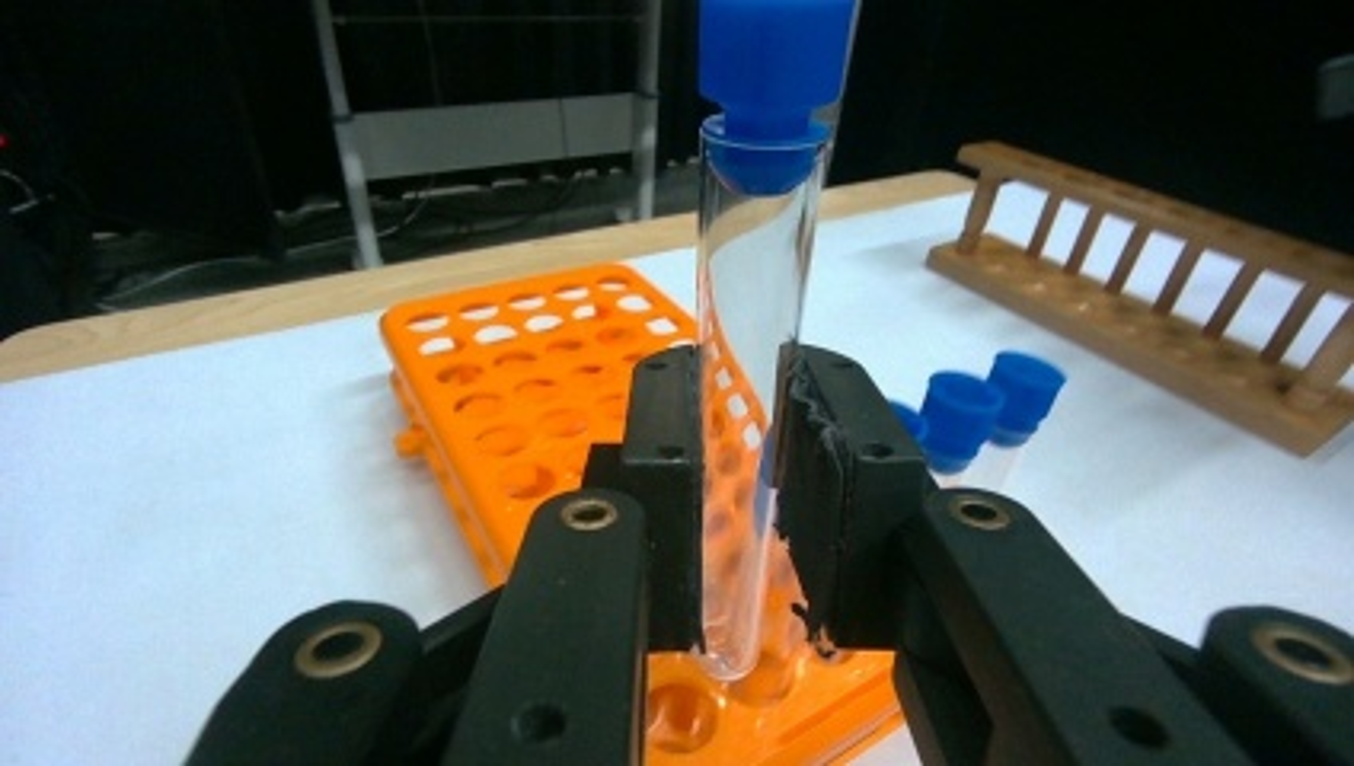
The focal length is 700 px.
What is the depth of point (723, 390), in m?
0.084
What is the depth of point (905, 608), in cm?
7.6
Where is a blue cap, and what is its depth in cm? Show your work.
Location: (1026, 378)
Endpoints: (994, 434), (1035, 359)
Apparent span = √((1035 - 994)² + (434 - 359)²) = 85 px
True span ≈ 2.0 cm
Depth = focal length · true span / apparent span = 700 · 2.0 / 85 = 16.5 cm
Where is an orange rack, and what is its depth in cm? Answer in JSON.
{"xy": [515, 355], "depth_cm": 28.4}
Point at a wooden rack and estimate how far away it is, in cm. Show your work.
Location: (1291, 403)
Endpoints: (1129, 368), (1183, 201)
Apparent span = √((1183 - 1129)² + (368 - 201)²) = 176 px
True span ≈ 9.4 cm
Depth = focal length · true span / apparent span = 700 · 9.4 / 176 = 37.4 cm
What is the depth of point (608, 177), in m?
2.401
